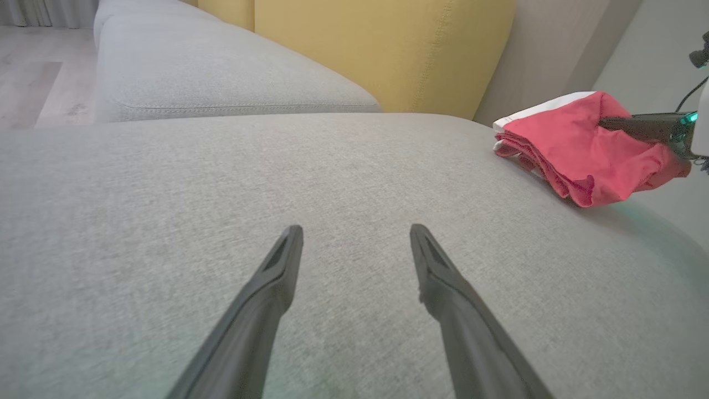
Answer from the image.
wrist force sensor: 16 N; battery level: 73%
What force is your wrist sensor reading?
My wrist force sensor reads 16 N.
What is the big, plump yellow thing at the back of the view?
It looks like a yellow cushion on a sofa.
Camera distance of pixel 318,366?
10.5 centimetres
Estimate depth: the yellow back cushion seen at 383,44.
68.7 centimetres
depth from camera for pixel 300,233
9.9 centimetres
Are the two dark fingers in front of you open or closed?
They are open.
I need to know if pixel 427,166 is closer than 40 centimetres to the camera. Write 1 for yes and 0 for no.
1
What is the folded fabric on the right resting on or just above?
The grey upholstered seat.
